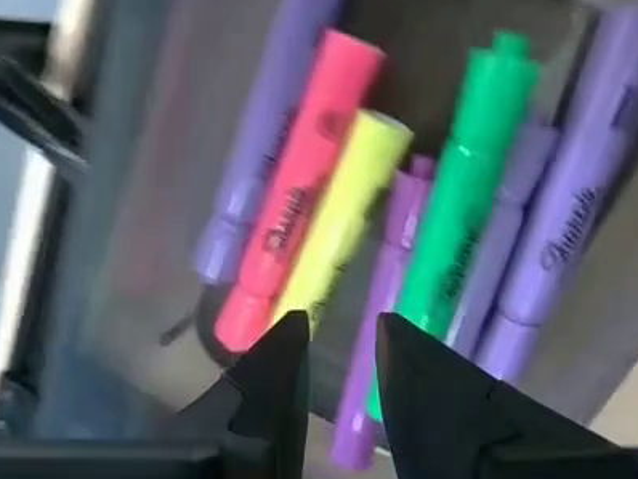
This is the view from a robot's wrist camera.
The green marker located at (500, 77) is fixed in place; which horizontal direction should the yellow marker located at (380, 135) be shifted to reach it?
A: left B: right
B: right
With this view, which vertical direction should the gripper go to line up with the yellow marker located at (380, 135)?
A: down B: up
B: up
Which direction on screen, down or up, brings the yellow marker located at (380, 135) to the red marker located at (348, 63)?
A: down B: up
B: up
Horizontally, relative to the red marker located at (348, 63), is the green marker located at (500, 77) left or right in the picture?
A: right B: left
A: right
